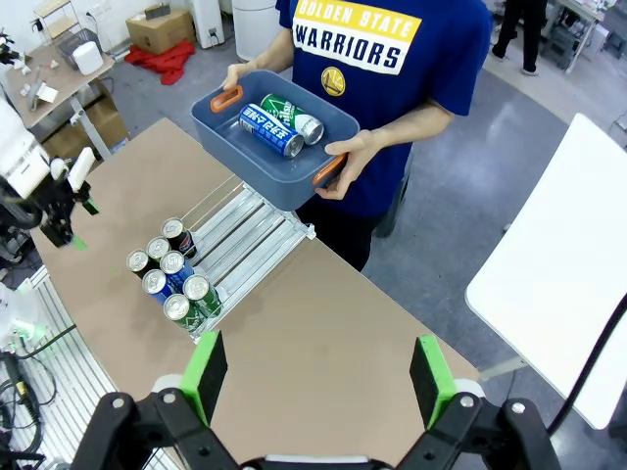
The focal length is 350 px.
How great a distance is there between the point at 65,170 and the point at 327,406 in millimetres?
662

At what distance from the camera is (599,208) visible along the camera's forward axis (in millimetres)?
924

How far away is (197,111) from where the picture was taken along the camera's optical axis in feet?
2.108

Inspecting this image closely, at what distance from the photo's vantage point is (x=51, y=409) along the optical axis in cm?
74.6

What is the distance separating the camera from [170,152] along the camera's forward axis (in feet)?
3.238

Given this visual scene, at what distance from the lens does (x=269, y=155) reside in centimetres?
66.0

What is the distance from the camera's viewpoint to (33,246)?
1777mm

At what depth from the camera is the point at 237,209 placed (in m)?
0.889

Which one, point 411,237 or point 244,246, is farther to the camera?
point 411,237

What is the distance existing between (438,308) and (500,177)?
104.3 cm

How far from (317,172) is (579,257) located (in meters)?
0.844

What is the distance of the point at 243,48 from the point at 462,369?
8.639ft

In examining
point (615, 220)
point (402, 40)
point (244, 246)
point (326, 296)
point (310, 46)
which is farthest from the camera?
point (615, 220)

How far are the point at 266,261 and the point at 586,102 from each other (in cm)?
373.4

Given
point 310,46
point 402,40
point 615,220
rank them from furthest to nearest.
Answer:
point 615,220 > point 310,46 > point 402,40

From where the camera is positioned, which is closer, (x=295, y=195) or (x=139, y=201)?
(x=295, y=195)

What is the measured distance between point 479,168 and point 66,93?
2.490 metres

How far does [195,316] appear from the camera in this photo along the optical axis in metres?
0.680

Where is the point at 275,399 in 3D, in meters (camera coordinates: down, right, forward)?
(0.319, -0.075, 0.682)

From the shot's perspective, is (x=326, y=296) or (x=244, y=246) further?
(x=244, y=246)

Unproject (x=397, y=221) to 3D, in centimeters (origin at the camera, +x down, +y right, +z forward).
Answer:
(-13.5, 47.2, 191.1)

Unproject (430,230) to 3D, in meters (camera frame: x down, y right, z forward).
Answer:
(-0.087, 0.659, 1.885)

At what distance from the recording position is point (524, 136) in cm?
225.7
